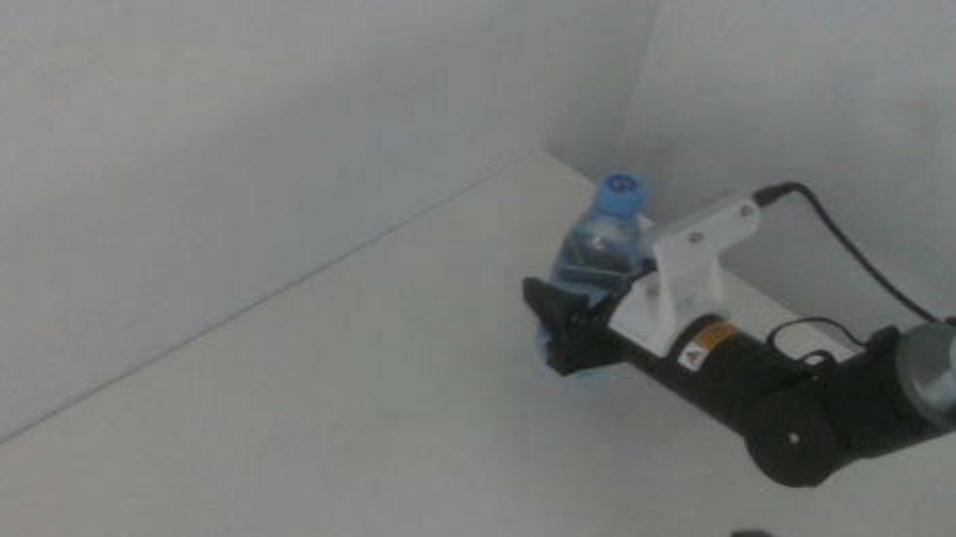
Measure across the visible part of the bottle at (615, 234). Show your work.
True size ≈ 8.2 cm
Edges: (580, 290), (644, 190)
Apparent size = sqrt((644 - 580)^2 + (290 - 190)^2) = 119 px
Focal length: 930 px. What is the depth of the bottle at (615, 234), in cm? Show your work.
Distance from the camera = focal length * true size / apparent size = 930 * 8.2 / 119 = 64.1 cm
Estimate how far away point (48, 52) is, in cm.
49.7
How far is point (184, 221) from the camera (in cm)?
64.5
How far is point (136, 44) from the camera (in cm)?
53.2
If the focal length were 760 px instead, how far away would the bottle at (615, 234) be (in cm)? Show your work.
Distance from the camera = focal length * true size / apparent size = 760 * 8.2 / 119 = 52.4 cm
